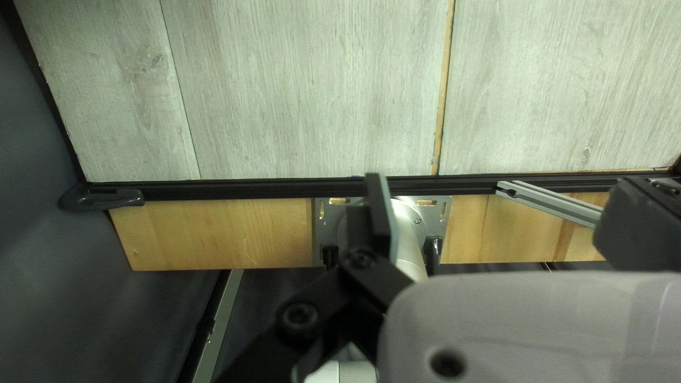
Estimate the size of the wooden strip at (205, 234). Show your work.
True size ≈ 28.4 cm
Opposite edges: (119, 236), (311, 232)
Size in pixels = sqrt((311 - 119)^2 + (236 - 232)^2) = 192 px
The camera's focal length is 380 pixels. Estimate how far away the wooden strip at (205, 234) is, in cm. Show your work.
Depth = focal length * true size / size in pixels = 380 * 28.4 / 192 = 56.2 cm
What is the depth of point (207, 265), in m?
0.58
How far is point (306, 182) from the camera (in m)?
0.51
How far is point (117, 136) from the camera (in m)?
0.48
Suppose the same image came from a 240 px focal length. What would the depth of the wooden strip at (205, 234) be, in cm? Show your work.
Depth = focal length * true size / size in pixels = 240 * 28.4 / 192 = 35.5 cm
